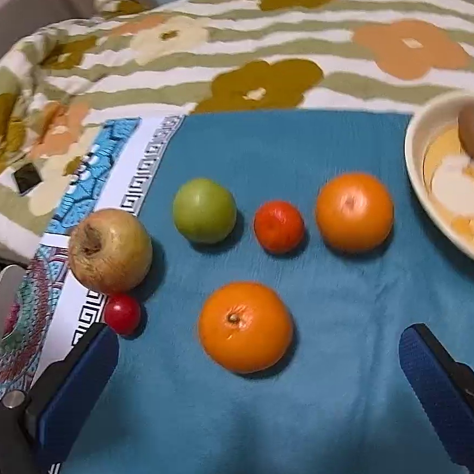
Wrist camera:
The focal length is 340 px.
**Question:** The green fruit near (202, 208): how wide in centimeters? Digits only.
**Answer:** 5.2

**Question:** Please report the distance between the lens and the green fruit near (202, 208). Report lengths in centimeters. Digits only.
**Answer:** 24.7

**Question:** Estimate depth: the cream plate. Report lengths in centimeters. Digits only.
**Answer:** 26.7

